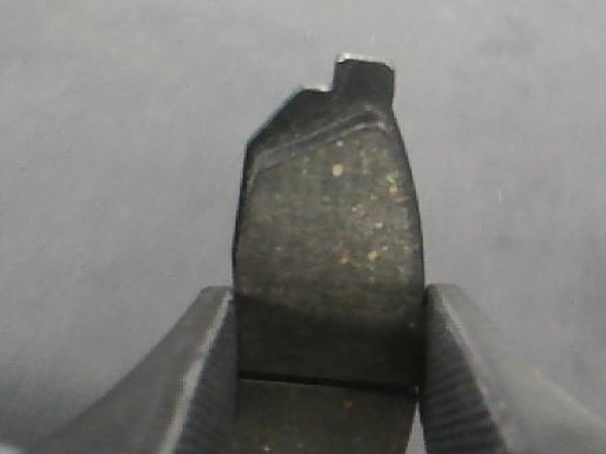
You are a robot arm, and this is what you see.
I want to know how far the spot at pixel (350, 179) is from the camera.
It's about 12.5 centimetres away.
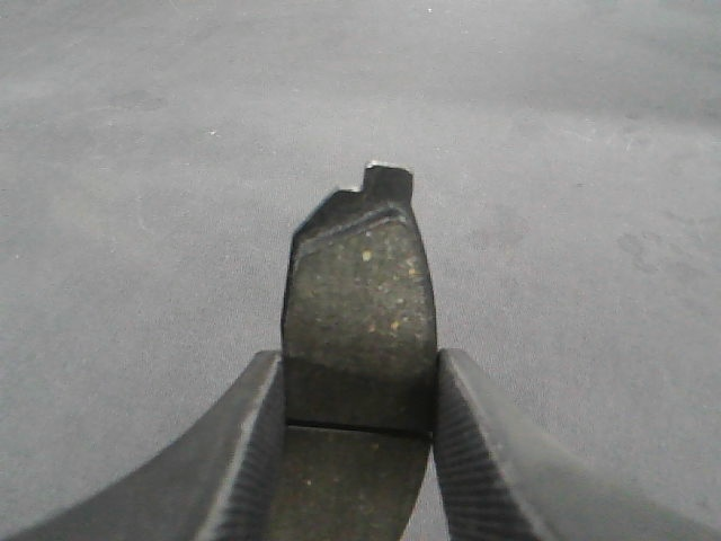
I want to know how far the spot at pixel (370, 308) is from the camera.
It's about 12.4 centimetres away.
